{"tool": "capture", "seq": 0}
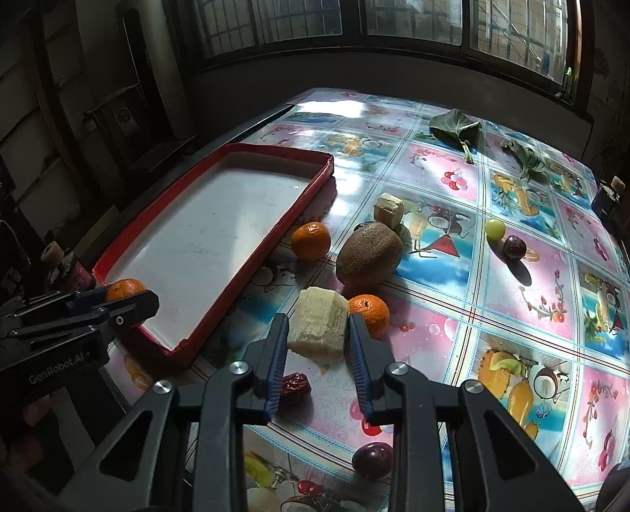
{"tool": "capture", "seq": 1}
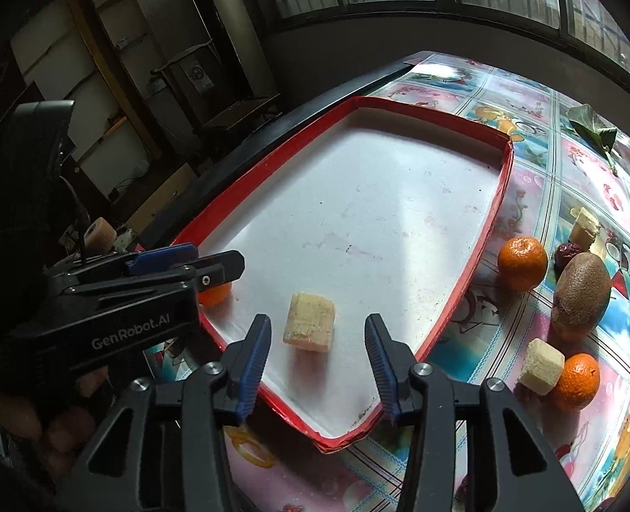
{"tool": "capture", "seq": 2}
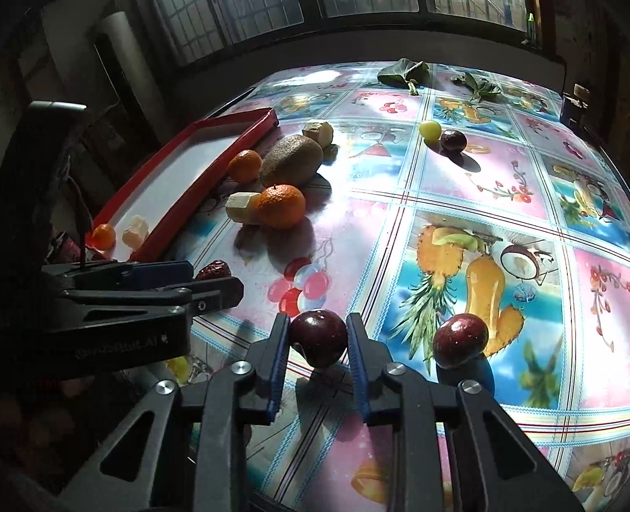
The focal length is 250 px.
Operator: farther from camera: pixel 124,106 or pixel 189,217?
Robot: pixel 124,106
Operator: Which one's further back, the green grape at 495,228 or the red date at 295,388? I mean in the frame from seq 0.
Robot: green grape
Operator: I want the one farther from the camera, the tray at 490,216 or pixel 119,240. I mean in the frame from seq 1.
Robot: pixel 119,240
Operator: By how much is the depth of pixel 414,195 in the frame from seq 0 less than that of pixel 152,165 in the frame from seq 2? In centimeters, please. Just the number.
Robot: 5.7
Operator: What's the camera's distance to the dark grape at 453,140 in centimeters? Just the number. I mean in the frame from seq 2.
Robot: 20.1
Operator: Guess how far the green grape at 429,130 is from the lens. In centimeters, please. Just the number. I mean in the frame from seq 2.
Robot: 22.2
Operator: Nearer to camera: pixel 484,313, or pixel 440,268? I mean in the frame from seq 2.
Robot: pixel 484,313
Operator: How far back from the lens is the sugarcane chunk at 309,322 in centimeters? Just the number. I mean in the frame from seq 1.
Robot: 12.6
